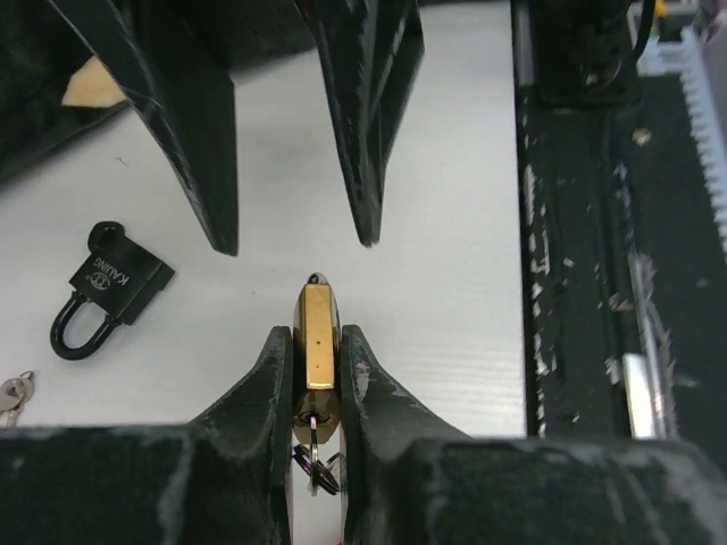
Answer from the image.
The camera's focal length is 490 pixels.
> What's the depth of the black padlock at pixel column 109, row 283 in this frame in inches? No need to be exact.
It's roughly 12 in from the lens.
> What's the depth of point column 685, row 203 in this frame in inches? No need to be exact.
It's roughly 13 in from the lens.
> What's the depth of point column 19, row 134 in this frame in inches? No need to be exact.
It's roughly 14 in from the lens.
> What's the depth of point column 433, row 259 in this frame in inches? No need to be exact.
It's roughly 13 in from the lens.
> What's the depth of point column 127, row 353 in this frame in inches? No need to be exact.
It's roughly 12 in from the lens.
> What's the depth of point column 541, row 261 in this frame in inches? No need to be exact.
It's roughly 13 in from the lens.
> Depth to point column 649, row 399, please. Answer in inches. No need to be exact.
Roughly 11 in.
